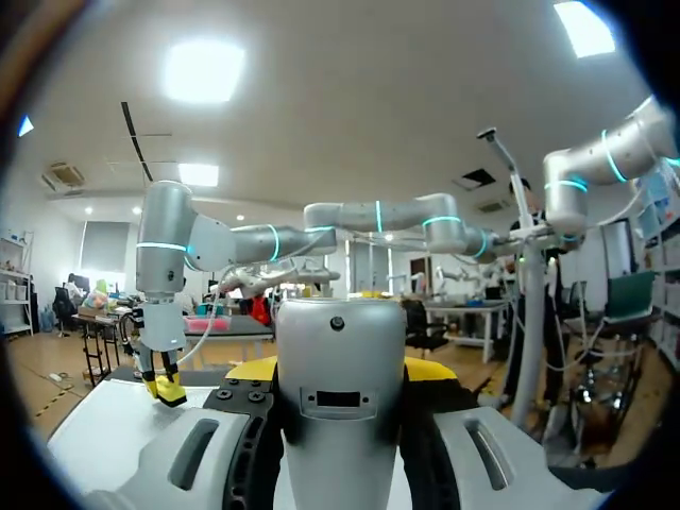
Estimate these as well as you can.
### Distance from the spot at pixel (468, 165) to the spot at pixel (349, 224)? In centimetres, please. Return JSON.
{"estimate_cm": 279.1}

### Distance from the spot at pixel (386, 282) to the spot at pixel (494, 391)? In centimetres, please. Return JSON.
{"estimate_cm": 380.1}

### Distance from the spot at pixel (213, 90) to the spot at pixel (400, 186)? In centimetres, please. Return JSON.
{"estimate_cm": 294.9}

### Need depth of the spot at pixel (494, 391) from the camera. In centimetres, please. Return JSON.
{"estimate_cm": 148.6}

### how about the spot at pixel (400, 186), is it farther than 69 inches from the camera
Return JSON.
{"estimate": true}

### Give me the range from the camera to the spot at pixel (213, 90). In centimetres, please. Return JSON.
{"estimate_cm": 119.1}

